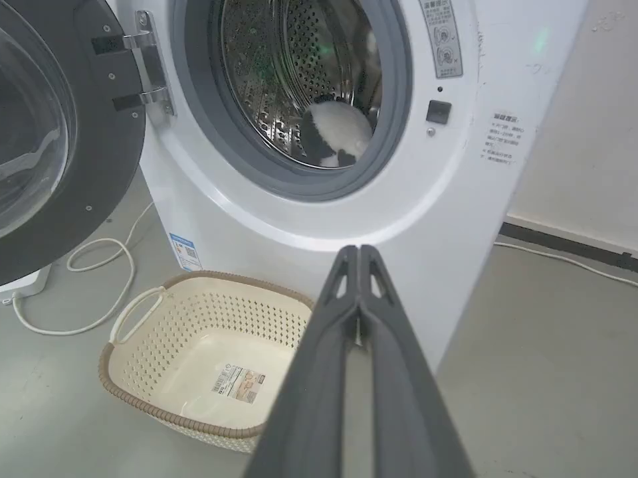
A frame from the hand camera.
> The spot at pixel (563, 419) closer than 30cm to the lens?
no
> Quick one: the spot at pixel (567, 301) or the spot at pixel (514, 31), which is farther out from the camera? Reply in plain English.
Between the spot at pixel (514, 31) and the spot at pixel (567, 301), the greater distance from the camera belongs to the spot at pixel (567, 301).
> Measure how much further back the spot at pixel (275, 335) is relative to the spot at pixel (164, 452). A rough figure will do. Reply in plain English.
The additional distance from the camera to the spot at pixel (275, 335), beyond the spot at pixel (164, 452), is 11cm.
> distance camera the spot at pixel (196, 32)
A rough figure will do. Reply in plain English.
The distance from the camera to the spot at pixel (196, 32) is 44cm.
> depth of the spot at pixel (626, 434)
A rough figure will do. Reply in plain English.
Along the camera's viewing axis, the spot at pixel (626, 434) is 49cm out.
> What's the spatial distance between the spot at pixel (563, 419) and the spot at pixel (626, 434)? A rough figure will do. Reply in plain English.
The distance separating the spot at pixel (563, 419) and the spot at pixel (626, 434) is roughly 11cm.
> Checking: how far is the spot at pixel (275, 335) from the spot at pixel (567, 301)? A rough figure will do. Reply in plain English.
In the real scene, the spot at pixel (275, 335) and the spot at pixel (567, 301) are separated by 67cm, point to point.
